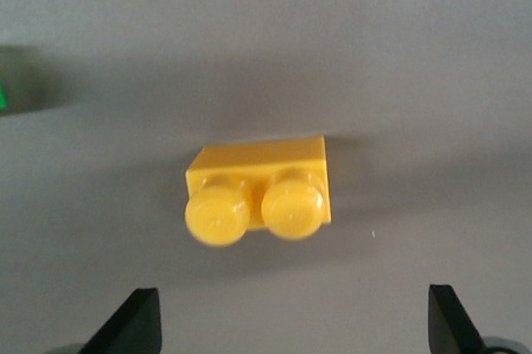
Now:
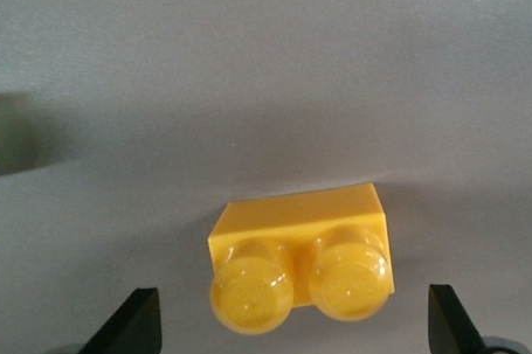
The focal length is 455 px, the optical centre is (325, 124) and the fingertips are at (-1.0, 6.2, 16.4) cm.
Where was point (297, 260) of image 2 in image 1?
[255, 192]
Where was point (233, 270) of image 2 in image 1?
[204, 196]
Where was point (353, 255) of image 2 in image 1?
[297, 190]
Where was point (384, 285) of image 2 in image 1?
[319, 215]
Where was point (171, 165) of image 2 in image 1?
[157, 112]
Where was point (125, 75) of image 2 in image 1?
[120, 35]
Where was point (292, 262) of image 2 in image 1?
[251, 193]
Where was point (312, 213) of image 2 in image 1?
[270, 157]
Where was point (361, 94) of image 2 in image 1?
[318, 62]
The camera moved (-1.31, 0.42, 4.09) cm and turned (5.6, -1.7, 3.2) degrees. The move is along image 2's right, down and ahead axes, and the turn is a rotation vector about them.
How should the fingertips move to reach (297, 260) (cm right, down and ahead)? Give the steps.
Same point in image 1: (255, 192)
Lens distortion: small
With the camera's turn undone = (255, 192) rotated by (-5.6, 1.7, -3.2) degrees = (273, 241)
Shift in x = 273 - 297 = -24 px
Pixels from centre = 273 - 325 = -52 px
Depth = (focal length · move right - pixels from centre · move ahead) / shift = (455 · (-1.31) - (-52) · 4.09) / (-24) = (-596.05 - (-212.68)) / (-24) = -383.37 / (-24) = 16.0 cm
Right of the camera = (x - centre x) · depth / focal length = (297 - 325) · 16.0 / 455 = -1.0 cm
Down from the camera = (y - centre y) · depth / focal length = (260 - 124) · 16.0 / 455 = 4.8 cm
Offset = (right, down, depth) - fingertips = (-1.0, 4.8, 16.0) - (-1.0, 6.2, 16.4) = (0.0, -1.4, -0.4) cm
Between the fingers? maybe
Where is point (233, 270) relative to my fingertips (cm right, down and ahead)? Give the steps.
Same point in image 1: (204, 196)
Lens distortion: small
With the camera's turn undone = (204, 196) rotated by (-5.6, 1.7, -3.2) degrees = (221, 248)
Shift in y = 248 - 270 = -22 px
Pixels from centre = 248 - 124 = 124 px
Depth = (focal length · move down - pixels from centre · move ahead) / shift = (455 · 0.42 - 124 · 4.09) / (-22) = (191.1 - 507.16) / (-22) = -316.06 / (-22) = 14.4 cm
Right of the camera = (x - centre x) · depth / focal length = (233 - 325) · 14.4 / 455 = -2.9 cm
Down from the camera = (y - centre y) · depth / focal length = (270 - 124) · 14.4 / 455 = 4.6 cm
Offset = (right, down, depth) - fingertips = (-2.9, 4.6, 14.4) - (-1.0, 6.2, 16.4) = (-1.9, -1.6, -2.0) cm
Between the fingers? maybe
